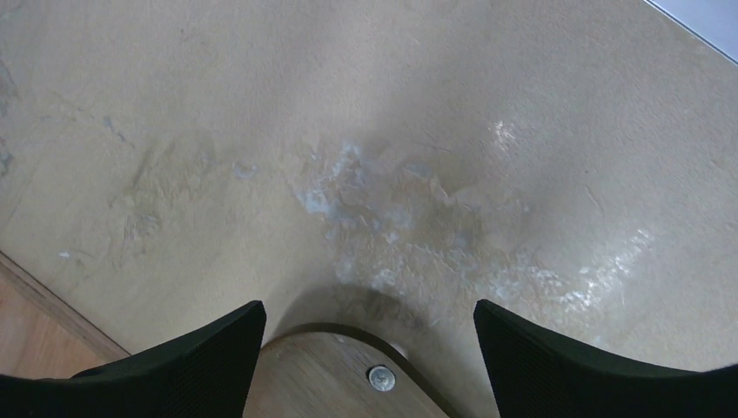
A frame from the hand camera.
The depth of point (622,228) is 16.4cm.
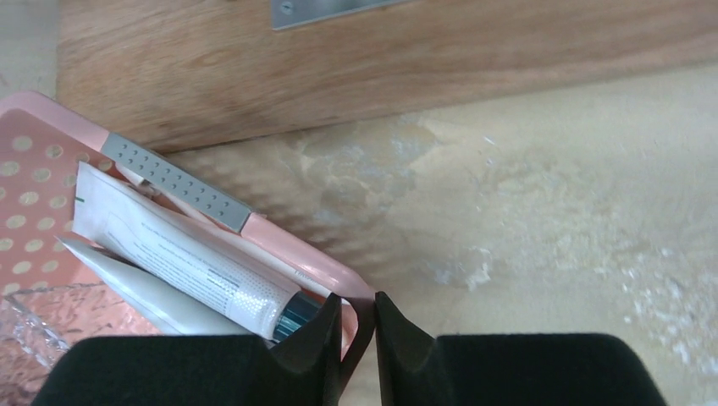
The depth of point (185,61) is 24.6cm.
